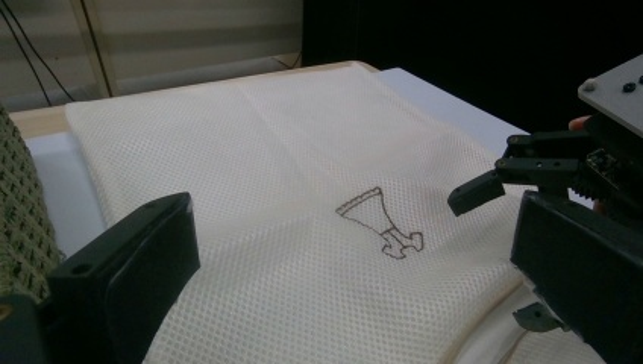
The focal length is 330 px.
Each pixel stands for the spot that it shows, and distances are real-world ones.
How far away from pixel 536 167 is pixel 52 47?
4.845ft

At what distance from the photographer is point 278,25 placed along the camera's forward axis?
1.637 meters

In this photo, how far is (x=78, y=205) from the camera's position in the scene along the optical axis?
256 millimetres

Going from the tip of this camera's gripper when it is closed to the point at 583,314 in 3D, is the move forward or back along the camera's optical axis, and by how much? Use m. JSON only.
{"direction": "back", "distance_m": 0.044}

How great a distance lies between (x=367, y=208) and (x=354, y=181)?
3.6 centimetres

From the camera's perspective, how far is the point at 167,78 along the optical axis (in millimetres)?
1452

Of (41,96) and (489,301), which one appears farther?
(41,96)

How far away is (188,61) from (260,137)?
132.7cm

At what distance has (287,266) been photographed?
0.757 ft

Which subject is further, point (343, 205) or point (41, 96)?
point (41, 96)

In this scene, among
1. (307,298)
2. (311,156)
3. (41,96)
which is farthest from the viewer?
(41,96)

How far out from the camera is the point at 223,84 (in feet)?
1.407

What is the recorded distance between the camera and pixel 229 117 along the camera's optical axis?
37.4cm

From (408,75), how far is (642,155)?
42.1cm

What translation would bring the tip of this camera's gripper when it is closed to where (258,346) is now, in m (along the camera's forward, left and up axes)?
(0.074, 0.046, -0.086)

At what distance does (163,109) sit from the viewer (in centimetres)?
36.0

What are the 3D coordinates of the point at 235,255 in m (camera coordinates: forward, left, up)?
(0.225, 0.059, -0.050)

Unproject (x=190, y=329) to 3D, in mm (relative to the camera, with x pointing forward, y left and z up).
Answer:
(189, 76, -85)

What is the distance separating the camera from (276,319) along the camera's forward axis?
0.659 ft

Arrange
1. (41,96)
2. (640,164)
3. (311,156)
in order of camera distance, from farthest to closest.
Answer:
1. (41,96)
2. (311,156)
3. (640,164)

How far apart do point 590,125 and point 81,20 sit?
147.5 cm

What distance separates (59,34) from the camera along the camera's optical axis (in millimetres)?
1121

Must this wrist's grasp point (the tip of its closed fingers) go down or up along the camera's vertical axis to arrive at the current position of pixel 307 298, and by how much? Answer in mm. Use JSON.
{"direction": "down", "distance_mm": 68}

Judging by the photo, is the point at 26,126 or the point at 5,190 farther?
the point at 26,126

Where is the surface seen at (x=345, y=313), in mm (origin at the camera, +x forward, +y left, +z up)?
(210, -15, -84)

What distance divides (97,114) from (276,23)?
1.472m

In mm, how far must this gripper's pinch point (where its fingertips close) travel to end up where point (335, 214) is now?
164
